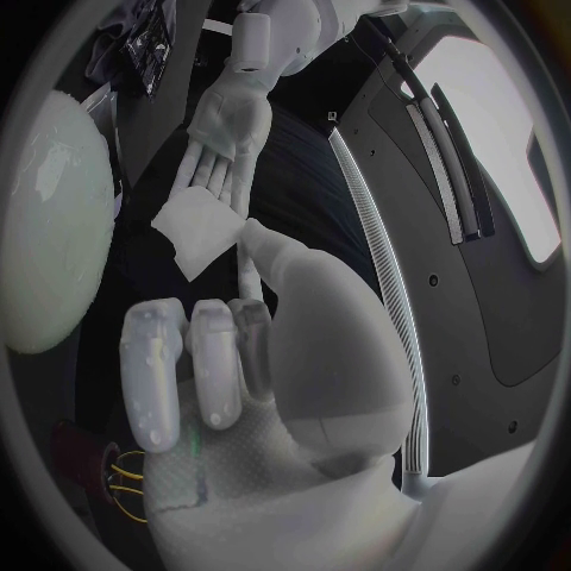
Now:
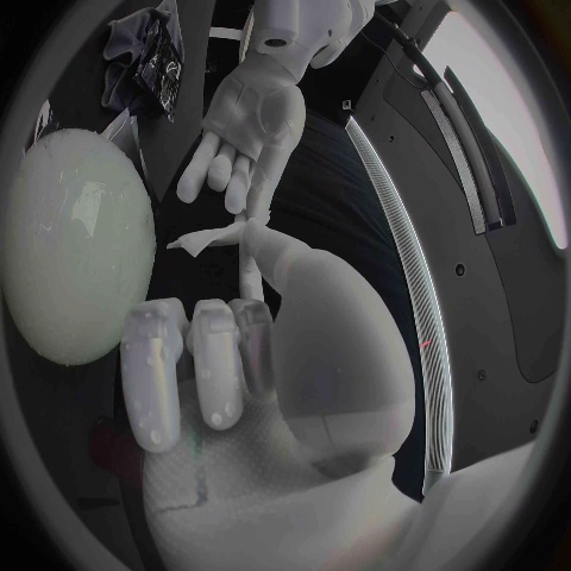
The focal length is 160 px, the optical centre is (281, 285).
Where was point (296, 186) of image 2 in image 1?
[276, 189]
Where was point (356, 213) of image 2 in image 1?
[333, 221]
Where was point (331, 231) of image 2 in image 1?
[308, 237]
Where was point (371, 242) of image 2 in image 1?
[347, 250]
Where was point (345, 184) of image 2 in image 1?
[324, 193]
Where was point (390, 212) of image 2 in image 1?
[367, 223]
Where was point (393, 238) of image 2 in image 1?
[368, 248]
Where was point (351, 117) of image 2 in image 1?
[335, 128]
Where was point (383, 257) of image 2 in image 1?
[359, 266]
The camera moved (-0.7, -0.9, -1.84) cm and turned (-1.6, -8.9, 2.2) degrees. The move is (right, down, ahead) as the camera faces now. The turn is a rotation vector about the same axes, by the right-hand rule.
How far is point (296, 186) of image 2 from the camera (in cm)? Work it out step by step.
Same point in image 1: (276, 189)
Lens distortion: too large to triangulate
Depth ≈ 103.7 cm
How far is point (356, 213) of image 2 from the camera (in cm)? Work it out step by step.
Same point in image 1: (333, 221)
Lens distortion: too large to triangulate
Depth ≈ 124.8 cm
